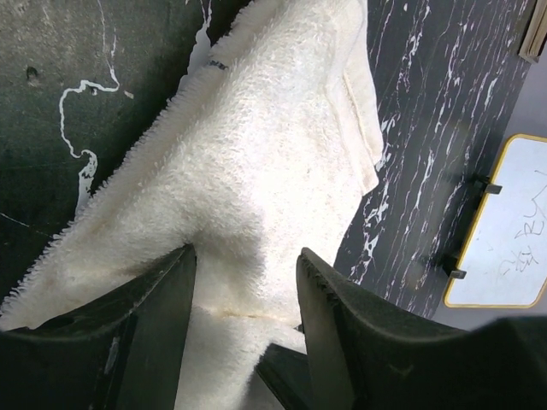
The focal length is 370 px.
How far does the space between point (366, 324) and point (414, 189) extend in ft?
1.072

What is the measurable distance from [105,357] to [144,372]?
0.97 inches

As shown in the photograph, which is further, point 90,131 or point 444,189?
point 444,189

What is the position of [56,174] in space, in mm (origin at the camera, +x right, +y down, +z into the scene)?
(-62, -9, 101)

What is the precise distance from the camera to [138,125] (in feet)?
0.382

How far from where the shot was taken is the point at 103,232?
0.112 m

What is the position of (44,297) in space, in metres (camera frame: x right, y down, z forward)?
(-0.069, 0.028, 0.105)

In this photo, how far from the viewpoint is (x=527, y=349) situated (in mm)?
33

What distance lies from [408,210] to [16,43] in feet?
1.189

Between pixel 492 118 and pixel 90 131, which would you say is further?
pixel 492 118

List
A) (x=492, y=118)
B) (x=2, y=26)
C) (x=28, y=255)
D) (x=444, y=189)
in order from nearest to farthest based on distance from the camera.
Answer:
(x=2, y=26) → (x=28, y=255) → (x=444, y=189) → (x=492, y=118)

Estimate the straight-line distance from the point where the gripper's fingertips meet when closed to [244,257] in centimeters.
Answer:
0.6

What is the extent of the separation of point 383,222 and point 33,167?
11.45 inches

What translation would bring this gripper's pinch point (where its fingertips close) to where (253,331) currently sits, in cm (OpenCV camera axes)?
(0.3, 3.8, 2.0)

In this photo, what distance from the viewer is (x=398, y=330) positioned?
0.226ft

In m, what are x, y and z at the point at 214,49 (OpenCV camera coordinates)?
(-0.021, -0.055, 0.129)

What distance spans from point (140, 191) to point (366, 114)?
146 mm

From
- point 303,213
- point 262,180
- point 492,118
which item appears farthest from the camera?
point 492,118

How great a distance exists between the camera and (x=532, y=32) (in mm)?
535

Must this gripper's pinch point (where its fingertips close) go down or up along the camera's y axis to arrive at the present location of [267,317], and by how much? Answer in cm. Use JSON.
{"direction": "down", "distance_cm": 3.5}

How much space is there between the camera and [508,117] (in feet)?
2.194

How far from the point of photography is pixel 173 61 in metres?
0.119

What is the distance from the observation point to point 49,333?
0.060m

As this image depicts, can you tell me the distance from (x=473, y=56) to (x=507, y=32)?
12.2 centimetres

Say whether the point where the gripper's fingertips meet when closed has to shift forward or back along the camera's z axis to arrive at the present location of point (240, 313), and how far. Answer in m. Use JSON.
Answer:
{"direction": "forward", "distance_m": 0.019}

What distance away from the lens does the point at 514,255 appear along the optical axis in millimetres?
648

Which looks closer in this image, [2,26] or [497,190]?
[2,26]
